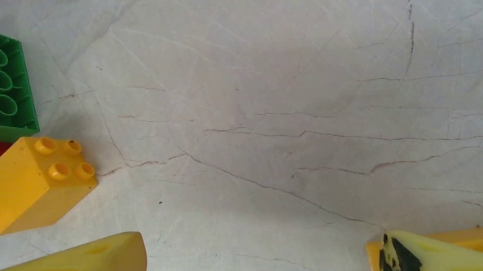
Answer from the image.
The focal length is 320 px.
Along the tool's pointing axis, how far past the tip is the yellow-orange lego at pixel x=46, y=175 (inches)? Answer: 2.2
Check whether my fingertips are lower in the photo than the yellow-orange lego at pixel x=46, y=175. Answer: yes
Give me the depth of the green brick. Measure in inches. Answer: 7.4
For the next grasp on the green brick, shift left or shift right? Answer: left
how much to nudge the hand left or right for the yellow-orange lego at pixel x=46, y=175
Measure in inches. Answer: 4.0 to the left
